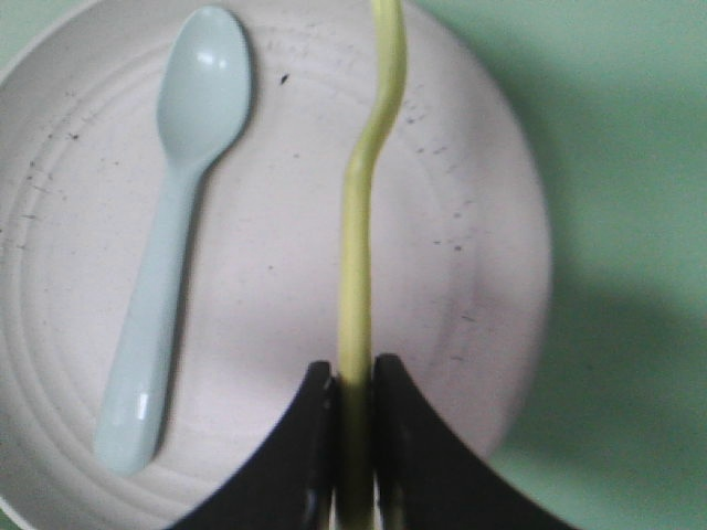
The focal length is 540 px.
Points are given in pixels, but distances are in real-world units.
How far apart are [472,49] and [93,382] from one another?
17.5 centimetres

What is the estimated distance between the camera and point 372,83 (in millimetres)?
187

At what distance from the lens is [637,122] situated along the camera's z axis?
185 millimetres

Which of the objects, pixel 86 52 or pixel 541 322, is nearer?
pixel 541 322

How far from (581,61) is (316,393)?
15.3 cm

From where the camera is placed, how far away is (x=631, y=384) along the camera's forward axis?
18.0cm

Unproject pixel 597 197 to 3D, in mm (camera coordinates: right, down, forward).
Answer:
(83, -19, 184)

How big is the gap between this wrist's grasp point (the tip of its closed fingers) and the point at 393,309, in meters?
0.07

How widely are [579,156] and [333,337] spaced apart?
103 millimetres

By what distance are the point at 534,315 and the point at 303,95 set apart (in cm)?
10.6

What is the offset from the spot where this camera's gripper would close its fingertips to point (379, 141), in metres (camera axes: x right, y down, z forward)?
(0.004, -0.058, 0.012)

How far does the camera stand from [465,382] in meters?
0.17

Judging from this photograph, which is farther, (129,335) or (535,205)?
(129,335)

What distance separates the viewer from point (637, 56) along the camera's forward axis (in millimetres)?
186

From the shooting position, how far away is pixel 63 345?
193 mm

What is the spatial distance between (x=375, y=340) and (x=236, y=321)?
0.157 feet

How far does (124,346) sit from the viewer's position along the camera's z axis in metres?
0.18

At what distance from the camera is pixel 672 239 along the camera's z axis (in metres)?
0.18

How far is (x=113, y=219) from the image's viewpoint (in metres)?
0.19

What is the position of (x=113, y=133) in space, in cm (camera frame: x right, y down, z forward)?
(-8.4, -4.2, 19.5)

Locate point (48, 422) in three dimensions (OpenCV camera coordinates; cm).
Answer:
(-10.3, 5.8, 18.7)

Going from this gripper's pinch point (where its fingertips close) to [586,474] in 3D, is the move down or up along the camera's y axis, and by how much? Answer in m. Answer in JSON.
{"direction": "down", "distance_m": 0.041}

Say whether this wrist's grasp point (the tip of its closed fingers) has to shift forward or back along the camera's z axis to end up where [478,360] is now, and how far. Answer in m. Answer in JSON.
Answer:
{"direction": "forward", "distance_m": 0.056}

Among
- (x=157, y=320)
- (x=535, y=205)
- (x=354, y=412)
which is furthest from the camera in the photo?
(x=157, y=320)

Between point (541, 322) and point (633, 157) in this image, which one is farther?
point (633, 157)

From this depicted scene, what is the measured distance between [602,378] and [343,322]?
4.45 inches

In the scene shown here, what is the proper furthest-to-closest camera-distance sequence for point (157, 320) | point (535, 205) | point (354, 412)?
1. point (157, 320)
2. point (535, 205)
3. point (354, 412)
